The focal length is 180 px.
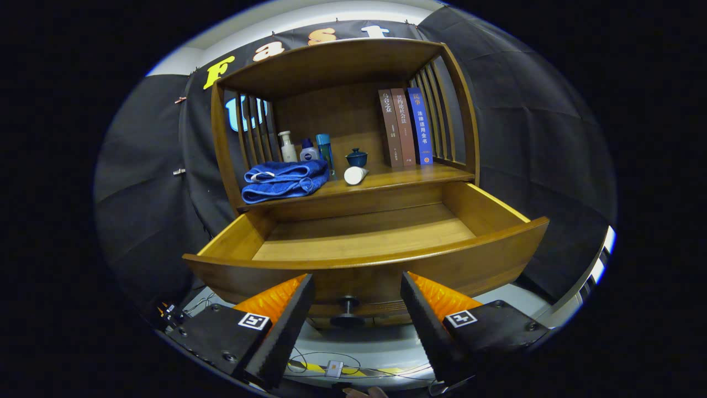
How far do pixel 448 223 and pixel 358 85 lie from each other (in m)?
0.615

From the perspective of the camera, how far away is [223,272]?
0.159m

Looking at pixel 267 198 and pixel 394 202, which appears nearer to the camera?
pixel 267 198

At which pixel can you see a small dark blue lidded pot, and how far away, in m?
(357, 157), 0.522 m

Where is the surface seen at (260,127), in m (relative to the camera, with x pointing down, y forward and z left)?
(-0.310, 0.500, 0.329)

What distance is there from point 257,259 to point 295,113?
58.9 cm

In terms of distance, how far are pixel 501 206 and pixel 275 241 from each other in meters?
0.456

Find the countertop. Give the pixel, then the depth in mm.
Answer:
(409,178), 352 mm

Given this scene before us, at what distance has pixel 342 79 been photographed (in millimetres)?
473

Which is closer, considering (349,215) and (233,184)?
(233,184)

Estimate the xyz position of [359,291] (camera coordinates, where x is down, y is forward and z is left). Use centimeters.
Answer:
(9.1, 15.3, -0.3)

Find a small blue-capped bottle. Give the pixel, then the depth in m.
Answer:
(309,151), 0.528 m

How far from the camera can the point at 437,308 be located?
82 millimetres

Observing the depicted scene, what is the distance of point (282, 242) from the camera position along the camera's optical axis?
385mm

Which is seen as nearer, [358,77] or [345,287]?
[345,287]

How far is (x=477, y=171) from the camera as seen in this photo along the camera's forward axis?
0.991 feet

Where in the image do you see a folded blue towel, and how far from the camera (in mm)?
[284, 179], 342 mm

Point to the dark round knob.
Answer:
(348, 310)

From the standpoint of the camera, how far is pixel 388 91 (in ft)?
1.314

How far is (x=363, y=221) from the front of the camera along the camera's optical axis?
0.421 metres

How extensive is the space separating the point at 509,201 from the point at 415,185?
73.1 cm

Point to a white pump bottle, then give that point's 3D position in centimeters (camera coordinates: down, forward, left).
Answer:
(287, 147), at (-21.3, 51.2, 21.8)

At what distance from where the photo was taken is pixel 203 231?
0.980 metres
